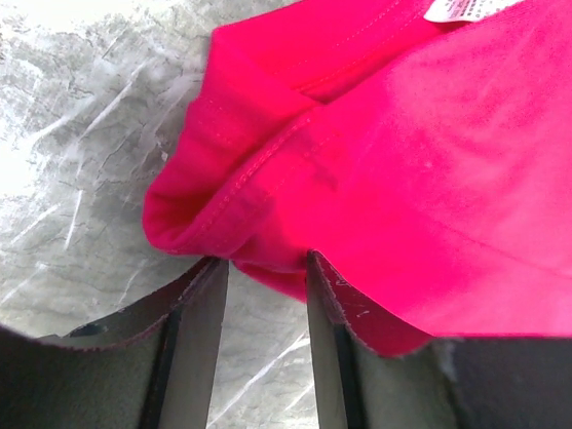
### Looking at this photo, what's the depth of point (493,305)? A rough figure will do.
about 0.22 m

### Camera distance of point (123,10)? A rough figure will do.
about 0.11 m

### Depth to point (392,219), please. A rough figure will do.
about 0.17 m

### Where along the depth axis is point (414,275), counting from the camera? A rough figure will do.
about 0.19 m

### Distance from point (493,305) to point (392,219)? A rough figure will do.
about 0.10 m

### From where the camera sits, does point (554,15) lie nearer than point (104,14)? Return a boolean.
false

### Looking at this photo, what's the depth of point (103,116)? A rough figure will do.
about 0.12 m

### For the log: distance between point (123,10) and point (103,116)? A rough figure will do.
about 0.03 m

